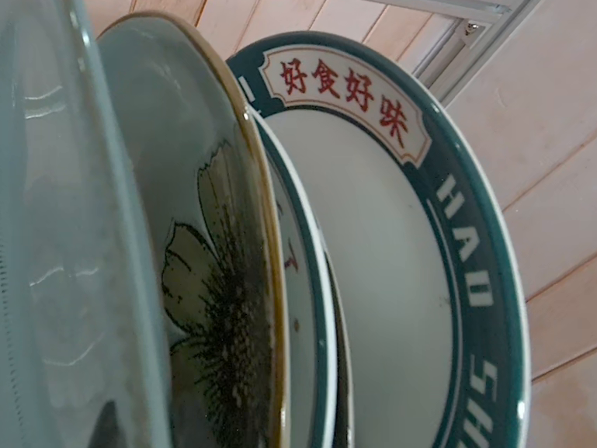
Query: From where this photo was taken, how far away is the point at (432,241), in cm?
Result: around 18.7 centimeters
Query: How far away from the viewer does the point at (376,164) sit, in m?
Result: around 0.201 meters
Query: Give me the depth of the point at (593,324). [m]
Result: around 0.555 meters
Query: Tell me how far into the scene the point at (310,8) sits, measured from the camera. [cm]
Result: around 50.6 centimeters
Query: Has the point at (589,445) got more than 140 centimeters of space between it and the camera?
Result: no
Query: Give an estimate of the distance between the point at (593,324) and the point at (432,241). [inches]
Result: around 16.6 inches
